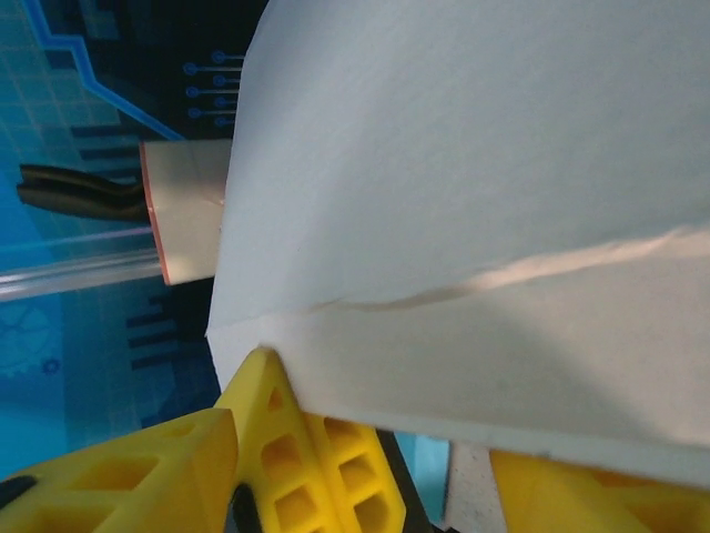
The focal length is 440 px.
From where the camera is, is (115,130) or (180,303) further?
(180,303)

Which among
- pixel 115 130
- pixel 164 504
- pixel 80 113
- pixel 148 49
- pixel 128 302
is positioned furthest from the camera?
pixel 128 302

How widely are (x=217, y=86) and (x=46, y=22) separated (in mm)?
209

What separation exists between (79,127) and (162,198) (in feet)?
1.05

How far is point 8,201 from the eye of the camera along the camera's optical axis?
67.8 cm

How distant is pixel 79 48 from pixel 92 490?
64.1cm

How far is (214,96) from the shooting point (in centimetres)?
65.0

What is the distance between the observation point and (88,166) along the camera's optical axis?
676mm

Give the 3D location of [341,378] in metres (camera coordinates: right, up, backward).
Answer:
(-0.004, -0.024, -0.098)

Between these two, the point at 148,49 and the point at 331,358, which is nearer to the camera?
the point at 331,358

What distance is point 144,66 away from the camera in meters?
0.58

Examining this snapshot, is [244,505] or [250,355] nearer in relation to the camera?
[244,505]

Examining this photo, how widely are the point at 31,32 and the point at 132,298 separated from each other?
18.83 inches

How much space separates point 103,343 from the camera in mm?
786

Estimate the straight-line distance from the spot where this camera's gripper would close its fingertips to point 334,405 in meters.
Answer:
0.01

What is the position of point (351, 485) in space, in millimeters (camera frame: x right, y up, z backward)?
(-1, -57, -115)

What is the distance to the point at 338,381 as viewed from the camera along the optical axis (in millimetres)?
99

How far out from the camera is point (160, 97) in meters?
0.62

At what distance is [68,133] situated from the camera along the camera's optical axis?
62.1 centimetres

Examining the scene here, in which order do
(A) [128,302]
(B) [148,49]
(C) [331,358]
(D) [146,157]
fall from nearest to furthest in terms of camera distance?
(C) [331,358] < (D) [146,157] < (B) [148,49] < (A) [128,302]

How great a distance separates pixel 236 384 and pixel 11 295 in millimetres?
900

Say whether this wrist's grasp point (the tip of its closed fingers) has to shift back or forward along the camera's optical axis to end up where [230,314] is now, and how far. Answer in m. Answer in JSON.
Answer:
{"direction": "forward", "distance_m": 0.067}

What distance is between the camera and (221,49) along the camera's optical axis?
59.4 cm

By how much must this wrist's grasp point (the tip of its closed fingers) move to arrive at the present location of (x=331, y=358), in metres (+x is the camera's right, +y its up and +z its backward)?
(-0.007, 0.015, -0.007)

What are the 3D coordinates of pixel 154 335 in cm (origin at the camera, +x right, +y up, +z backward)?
(-38.0, -12.2, -81.4)

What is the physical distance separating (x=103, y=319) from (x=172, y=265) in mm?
450

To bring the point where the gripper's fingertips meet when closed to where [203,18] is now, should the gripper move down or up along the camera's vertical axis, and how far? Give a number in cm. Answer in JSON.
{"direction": "up", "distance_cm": 35.9}
